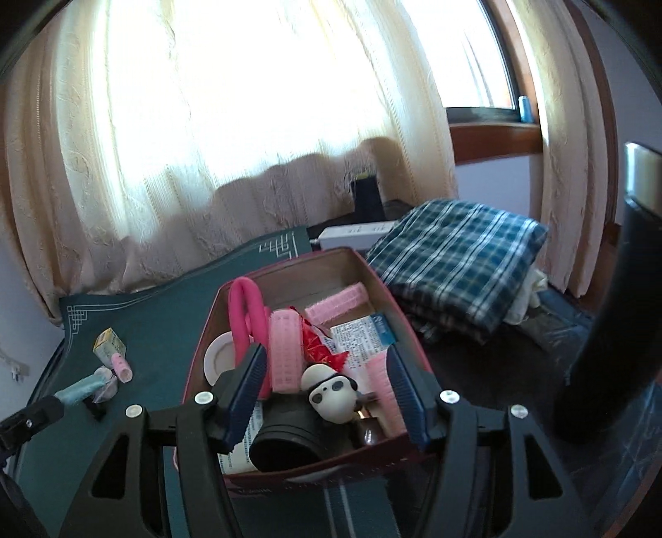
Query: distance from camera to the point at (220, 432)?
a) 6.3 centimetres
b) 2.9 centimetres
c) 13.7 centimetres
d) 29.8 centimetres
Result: a) 6.3 centimetres
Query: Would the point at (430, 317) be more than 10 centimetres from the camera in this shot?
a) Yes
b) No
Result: a) Yes
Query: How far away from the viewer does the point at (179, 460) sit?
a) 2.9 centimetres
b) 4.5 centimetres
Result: b) 4.5 centimetres
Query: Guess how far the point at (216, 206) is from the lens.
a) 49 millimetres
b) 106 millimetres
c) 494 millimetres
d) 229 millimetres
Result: c) 494 millimetres
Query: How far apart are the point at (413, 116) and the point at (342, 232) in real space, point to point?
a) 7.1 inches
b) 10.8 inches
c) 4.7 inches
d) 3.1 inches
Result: b) 10.8 inches
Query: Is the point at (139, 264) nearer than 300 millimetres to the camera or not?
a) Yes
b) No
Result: b) No
